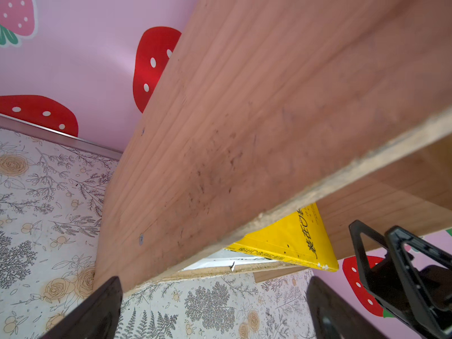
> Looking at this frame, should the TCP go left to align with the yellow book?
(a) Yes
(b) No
(b) No
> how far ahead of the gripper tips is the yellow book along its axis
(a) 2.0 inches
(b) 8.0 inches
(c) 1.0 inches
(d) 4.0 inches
(d) 4.0 inches
